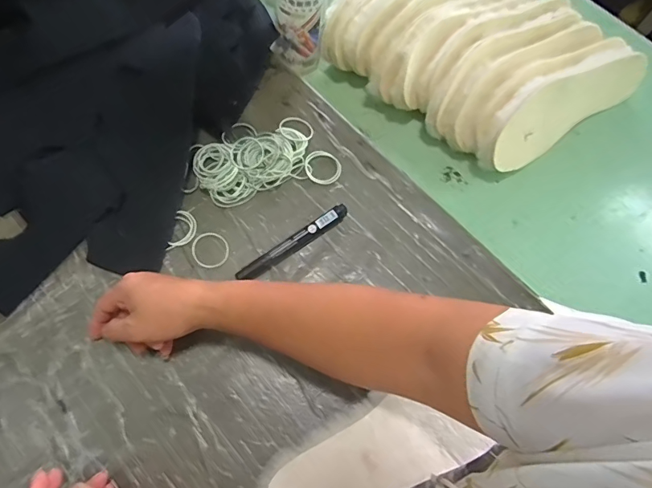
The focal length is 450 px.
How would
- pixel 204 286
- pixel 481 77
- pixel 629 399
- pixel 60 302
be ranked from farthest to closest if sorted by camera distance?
pixel 481 77 > pixel 60 302 > pixel 204 286 > pixel 629 399

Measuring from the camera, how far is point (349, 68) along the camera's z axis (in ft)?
1.999

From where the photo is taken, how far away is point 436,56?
0.582 meters

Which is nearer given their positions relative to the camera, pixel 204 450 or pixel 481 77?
pixel 204 450

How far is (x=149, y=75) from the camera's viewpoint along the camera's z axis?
506 millimetres

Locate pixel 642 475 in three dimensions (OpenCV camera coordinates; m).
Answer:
(0.142, 0.105, 0.214)

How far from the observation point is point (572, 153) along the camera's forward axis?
0.619 m

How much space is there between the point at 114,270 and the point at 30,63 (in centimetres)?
28.4

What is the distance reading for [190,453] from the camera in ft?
1.377

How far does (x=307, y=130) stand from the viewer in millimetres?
546

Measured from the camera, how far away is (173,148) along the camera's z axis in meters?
0.498

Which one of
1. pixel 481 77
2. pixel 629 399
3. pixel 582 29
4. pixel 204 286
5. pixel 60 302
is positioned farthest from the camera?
pixel 582 29

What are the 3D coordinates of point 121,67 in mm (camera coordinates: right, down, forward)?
(-243, -210, 514)

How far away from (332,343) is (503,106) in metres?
0.384

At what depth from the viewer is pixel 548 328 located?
294 mm

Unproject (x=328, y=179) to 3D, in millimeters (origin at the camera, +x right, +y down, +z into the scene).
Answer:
(2, -76, 529)

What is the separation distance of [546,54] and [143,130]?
0.518 meters

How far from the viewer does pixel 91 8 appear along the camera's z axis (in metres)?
0.542

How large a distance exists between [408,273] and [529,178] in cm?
23.4

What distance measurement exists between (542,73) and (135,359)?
599mm

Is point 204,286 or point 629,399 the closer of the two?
point 629,399

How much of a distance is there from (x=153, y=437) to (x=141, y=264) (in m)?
0.180

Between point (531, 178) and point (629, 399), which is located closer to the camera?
point (629, 399)
